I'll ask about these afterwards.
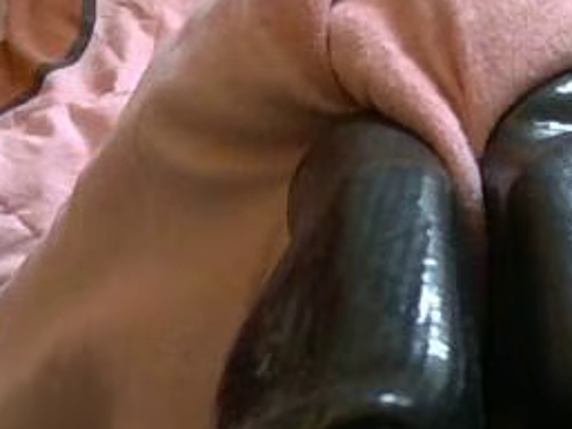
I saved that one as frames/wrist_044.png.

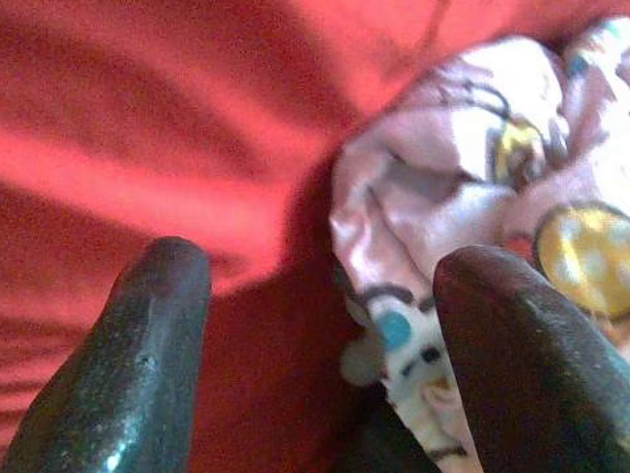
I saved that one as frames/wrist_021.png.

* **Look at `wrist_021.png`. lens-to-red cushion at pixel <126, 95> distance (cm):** 15.5
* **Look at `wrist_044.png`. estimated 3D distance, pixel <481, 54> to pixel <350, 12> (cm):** 1.4
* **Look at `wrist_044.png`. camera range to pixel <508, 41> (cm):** 8.1
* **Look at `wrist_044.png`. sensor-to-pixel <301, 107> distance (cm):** 9.2
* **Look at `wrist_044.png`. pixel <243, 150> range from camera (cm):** 10.5
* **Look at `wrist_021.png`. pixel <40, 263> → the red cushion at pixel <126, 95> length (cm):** 7.6
